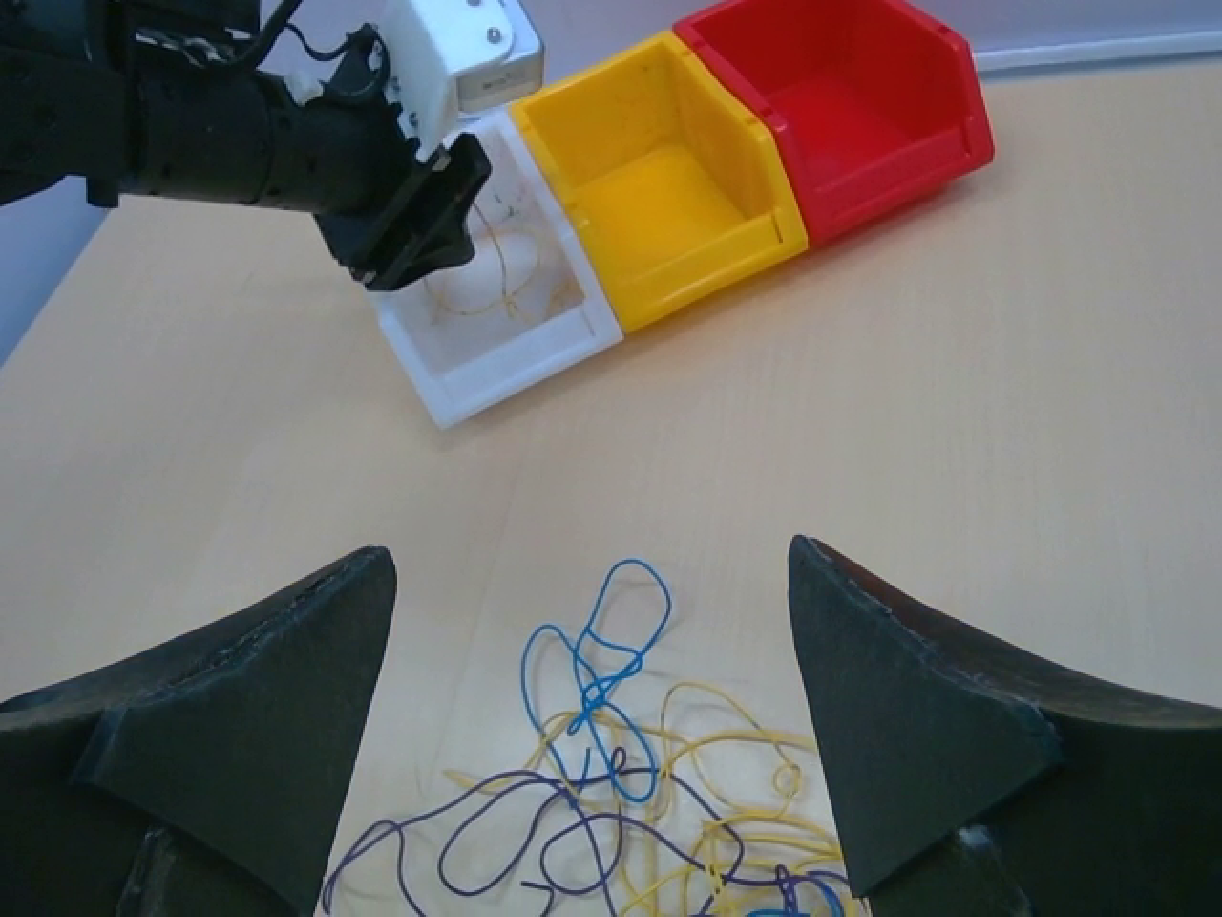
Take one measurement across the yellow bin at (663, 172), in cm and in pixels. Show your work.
Real span ~ 12.1 cm
Edges: (572, 220), (765, 124)
Span in the image = sqrt((765 - 572)**2 + (220 - 124)**2) = 216 px
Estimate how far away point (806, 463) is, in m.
0.400
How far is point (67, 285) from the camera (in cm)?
66.7
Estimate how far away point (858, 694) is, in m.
0.107
